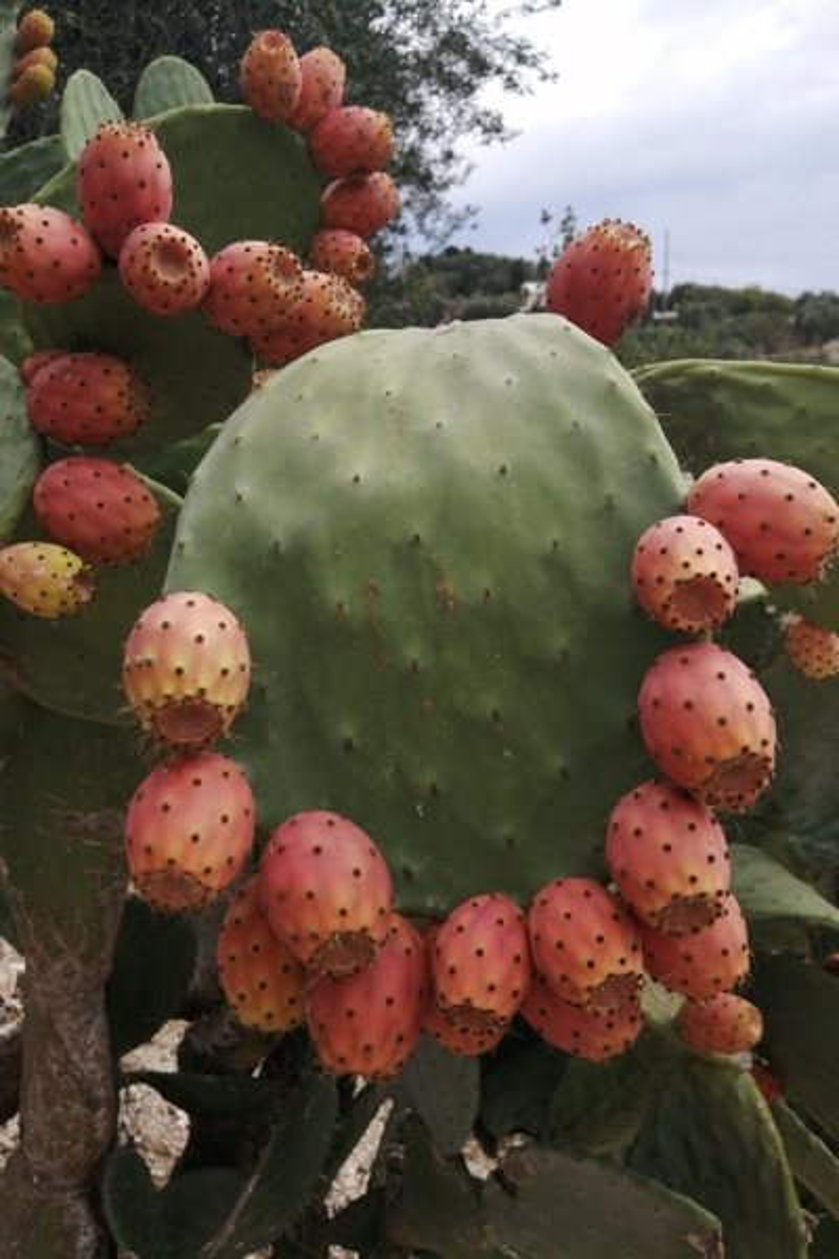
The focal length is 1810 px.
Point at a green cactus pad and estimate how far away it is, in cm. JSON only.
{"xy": [439, 596], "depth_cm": 85.7}
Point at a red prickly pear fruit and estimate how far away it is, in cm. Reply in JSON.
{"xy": [326, 892], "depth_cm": 77.2}
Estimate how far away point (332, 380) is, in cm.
92.5
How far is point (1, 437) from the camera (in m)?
1.115
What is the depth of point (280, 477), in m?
0.894
